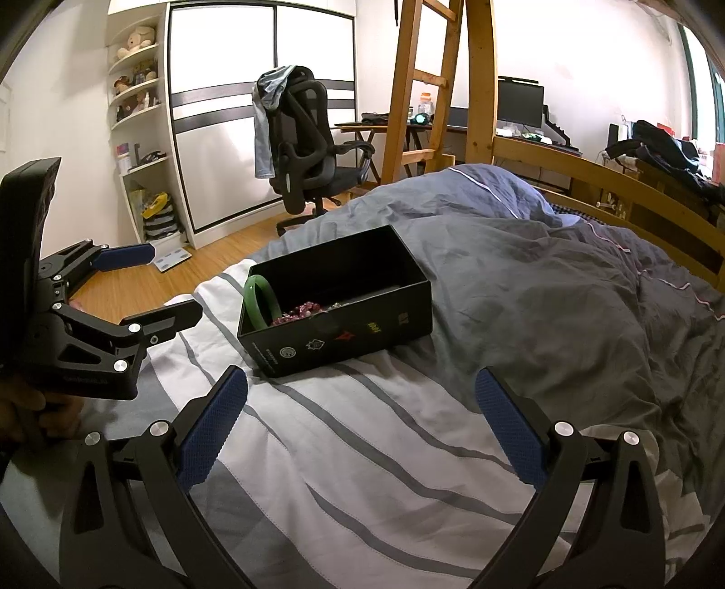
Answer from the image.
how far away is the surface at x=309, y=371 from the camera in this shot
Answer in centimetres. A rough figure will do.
Roughly 25 cm.
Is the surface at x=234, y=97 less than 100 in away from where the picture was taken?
yes
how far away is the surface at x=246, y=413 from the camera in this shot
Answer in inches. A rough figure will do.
Close to 7 in.
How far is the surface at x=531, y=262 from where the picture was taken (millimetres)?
340 mm from the camera.
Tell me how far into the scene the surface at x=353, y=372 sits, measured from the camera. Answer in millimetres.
It's 243 mm away.
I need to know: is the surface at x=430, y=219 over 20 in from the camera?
no
